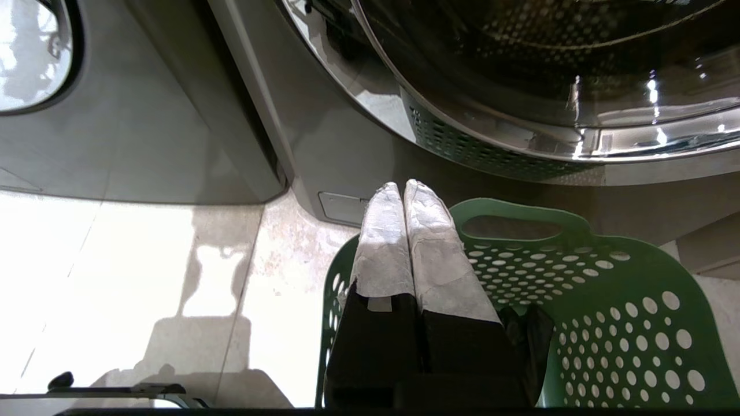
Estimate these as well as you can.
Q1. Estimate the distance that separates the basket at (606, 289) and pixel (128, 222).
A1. ~82.8 cm

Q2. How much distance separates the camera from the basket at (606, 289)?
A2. ~47.8 cm

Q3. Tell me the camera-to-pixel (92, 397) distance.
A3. ~40.3 cm

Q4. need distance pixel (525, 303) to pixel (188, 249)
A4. ~61.9 cm

